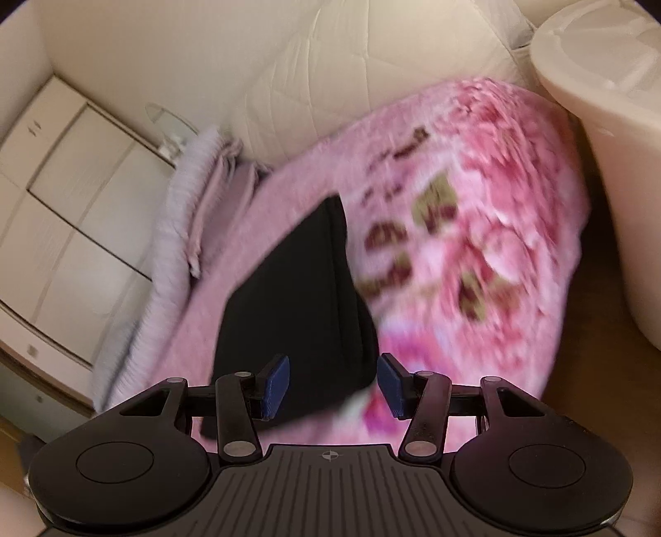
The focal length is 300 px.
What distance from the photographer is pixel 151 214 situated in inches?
83.67

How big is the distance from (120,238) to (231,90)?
5.337 ft

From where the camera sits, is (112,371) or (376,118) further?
(112,371)

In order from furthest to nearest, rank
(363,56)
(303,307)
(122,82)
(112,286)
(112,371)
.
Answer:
1. (112,286)
2. (122,82)
3. (112,371)
4. (363,56)
5. (303,307)

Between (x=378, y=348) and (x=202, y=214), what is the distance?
88.4 centimetres

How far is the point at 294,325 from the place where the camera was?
27.4 centimetres

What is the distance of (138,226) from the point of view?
6.849 feet

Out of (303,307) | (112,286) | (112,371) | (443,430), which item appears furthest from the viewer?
(112,286)

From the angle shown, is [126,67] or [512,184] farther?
[126,67]

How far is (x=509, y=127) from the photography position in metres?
0.301

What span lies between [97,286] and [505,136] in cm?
262.8

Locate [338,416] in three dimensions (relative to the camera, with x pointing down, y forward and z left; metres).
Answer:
(0.107, 0.240, -0.009)

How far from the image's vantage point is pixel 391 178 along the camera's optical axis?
356 millimetres

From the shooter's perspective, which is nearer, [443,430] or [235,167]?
[443,430]

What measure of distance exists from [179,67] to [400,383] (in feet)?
5.056

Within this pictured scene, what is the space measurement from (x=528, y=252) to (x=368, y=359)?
241 mm

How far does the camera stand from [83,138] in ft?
5.508

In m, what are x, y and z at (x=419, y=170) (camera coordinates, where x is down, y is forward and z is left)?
(-0.128, 0.318, -0.101)

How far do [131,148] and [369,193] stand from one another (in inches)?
96.77

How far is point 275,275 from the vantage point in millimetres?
335

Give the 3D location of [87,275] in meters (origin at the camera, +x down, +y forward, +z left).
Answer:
(-0.082, 1.906, 1.884)

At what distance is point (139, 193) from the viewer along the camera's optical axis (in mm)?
2048

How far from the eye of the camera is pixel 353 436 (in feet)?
0.774
